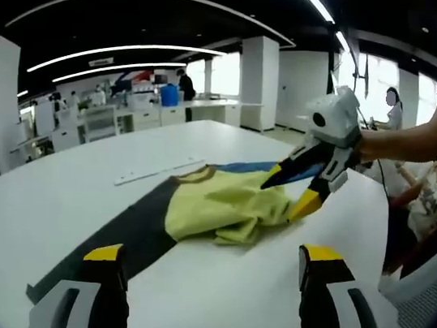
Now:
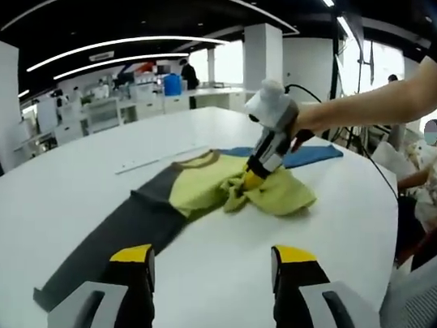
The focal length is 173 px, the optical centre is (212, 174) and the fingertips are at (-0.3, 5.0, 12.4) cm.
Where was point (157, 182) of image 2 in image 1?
[155, 195]
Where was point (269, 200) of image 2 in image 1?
[260, 216]
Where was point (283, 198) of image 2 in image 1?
[272, 213]
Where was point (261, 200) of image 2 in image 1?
[253, 216]
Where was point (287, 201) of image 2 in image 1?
[276, 216]
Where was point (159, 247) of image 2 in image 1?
[155, 258]
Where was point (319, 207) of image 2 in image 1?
[308, 221]
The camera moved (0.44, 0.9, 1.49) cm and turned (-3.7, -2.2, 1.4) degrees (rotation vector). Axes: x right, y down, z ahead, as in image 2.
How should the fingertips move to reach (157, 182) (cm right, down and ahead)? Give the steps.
Match in image 1: (155, 195)
Lens distortion: small
With the camera's turn undone = (155, 195) rotated by (3.7, 2.2, -1.4) degrees = (163, 185)
Parallax in x = 163 - 157 = 6 px, too small to triangulate
Estimated depth ≈ 36.5 cm
Right of the camera ≈ -12.0 cm
Down from the camera ≈ 1.6 cm
From the fingertips = (right, down, depth) - fingertips = (-12.0, 1.6, 36.5) - (-0.3, 5.0, 12.4) = (-11.7, -3.4, 24.1) cm
Between the fingers? no
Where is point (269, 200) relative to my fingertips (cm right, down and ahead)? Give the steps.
Match in image 1: (260, 216)
Lens distortion: small
With the camera's turn undone = (260, 216) rotated by (3.7, 2.2, -1.4) degrees = (267, 203)
Parallax in y = 203 - 200 = 3 px, too small to triangulate
Estimated depth ≈ 27.4 cm
Right of the camera ≈ 9.5 cm
Down from the camera ≈ 4.3 cm
From the fingertips = (right, down, depth) - fingertips = (9.5, 4.3, 27.4) - (-0.3, 5.0, 12.4) = (9.8, -0.7, 15.0) cm
Between the fingers? no
